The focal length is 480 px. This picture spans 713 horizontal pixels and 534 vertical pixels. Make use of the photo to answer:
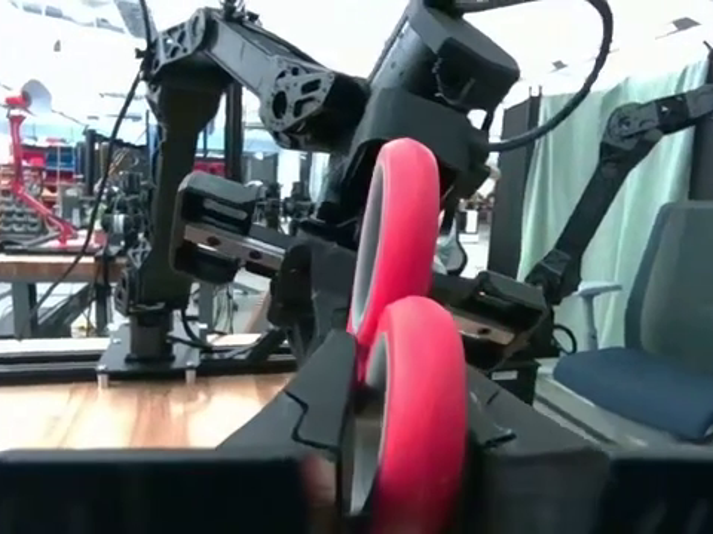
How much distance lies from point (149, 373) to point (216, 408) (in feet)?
0.40

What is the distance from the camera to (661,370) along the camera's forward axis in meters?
1.66

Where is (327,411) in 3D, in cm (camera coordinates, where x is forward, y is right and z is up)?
(6.8, -0.4, -2.0)

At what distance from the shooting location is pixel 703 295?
170.5 centimetres

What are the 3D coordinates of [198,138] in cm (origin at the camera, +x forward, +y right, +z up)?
(56.6, -18.9, 15.3)

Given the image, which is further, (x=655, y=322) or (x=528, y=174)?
(x=528, y=174)

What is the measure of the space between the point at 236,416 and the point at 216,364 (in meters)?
0.13

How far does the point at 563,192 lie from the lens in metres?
2.78

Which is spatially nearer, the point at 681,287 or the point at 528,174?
the point at 681,287

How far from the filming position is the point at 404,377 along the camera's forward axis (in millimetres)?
67

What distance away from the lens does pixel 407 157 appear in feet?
0.31

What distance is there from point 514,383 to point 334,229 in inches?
25.47

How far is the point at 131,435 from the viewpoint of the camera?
0.49 metres

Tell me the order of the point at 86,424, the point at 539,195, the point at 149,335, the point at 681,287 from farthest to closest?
the point at 539,195
the point at 681,287
the point at 149,335
the point at 86,424

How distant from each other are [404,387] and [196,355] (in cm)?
64.5

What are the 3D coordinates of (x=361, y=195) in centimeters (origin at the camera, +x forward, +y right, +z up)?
(25.1, 0.2, 3.7)

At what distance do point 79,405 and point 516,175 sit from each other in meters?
2.81

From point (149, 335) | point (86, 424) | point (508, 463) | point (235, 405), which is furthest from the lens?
point (149, 335)

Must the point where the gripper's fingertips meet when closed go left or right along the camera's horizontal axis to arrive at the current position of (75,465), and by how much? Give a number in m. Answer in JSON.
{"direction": "left", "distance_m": 0.026}

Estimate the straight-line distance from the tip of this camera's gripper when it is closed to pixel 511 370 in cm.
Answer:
75.2

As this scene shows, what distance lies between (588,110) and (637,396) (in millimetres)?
1799

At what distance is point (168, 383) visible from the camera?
0.62 metres

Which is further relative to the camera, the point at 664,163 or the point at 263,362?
the point at 664,163

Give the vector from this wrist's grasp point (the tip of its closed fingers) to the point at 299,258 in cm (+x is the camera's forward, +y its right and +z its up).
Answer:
(14.3, -3.6, 2.4)

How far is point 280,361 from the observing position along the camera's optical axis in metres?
0.68

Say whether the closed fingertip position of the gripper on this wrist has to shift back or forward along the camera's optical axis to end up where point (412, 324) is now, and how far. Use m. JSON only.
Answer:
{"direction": "back", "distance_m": 0.036}

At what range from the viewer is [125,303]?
0.62 meters
